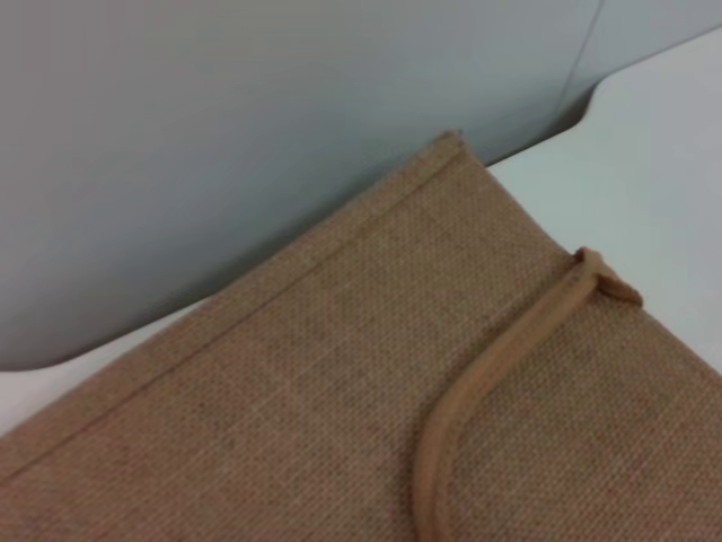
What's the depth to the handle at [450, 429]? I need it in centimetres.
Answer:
~24.3 cm
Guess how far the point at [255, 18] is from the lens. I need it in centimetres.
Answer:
~24.2 cm
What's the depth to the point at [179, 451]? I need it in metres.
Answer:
~0.230 m
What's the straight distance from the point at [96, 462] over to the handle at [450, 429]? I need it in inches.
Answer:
~4.7 in
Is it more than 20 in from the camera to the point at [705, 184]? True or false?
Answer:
false
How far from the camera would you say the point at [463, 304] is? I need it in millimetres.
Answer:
~271 mm
